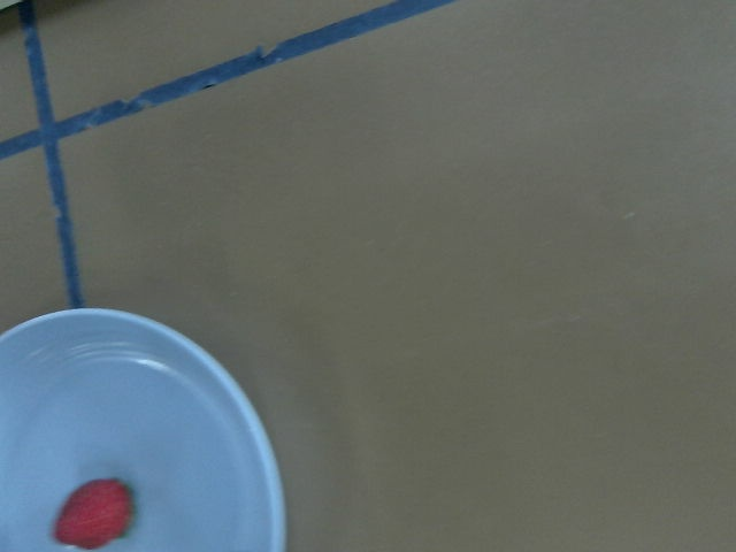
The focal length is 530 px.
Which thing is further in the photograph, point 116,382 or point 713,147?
point 116,382

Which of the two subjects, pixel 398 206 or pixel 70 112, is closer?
pixel 398 206

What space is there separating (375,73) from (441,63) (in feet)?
0.10

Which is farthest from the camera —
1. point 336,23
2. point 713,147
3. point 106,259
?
point 106,259

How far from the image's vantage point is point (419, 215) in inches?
9.81

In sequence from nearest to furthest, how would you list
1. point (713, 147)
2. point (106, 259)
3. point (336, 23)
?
point (713, 147)
point (336, 23)
point (106, 259)

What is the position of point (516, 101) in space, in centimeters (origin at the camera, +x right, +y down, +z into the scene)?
(6.7, -7.8, 24.2)

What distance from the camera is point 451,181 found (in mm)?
247

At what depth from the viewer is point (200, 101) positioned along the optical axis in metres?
0.27

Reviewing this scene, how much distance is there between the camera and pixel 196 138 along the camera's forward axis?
0.898 feet

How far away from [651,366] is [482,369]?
0.07m

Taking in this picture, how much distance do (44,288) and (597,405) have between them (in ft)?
0.94

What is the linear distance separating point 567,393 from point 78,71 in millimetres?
300

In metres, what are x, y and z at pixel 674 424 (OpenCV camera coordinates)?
(0.129, 0.064, 0.224)

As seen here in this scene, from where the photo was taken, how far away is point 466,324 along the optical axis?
24.3cm

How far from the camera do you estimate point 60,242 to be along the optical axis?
0.29 metres

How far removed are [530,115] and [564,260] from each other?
0.07 metres

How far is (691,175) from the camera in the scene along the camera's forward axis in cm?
22.6

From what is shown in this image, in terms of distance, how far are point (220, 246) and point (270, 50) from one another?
0.10 m

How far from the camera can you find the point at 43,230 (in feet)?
0.95

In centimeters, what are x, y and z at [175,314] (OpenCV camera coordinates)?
(-9.9, 2.1, 27.2)

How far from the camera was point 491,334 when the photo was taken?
240 millimetres
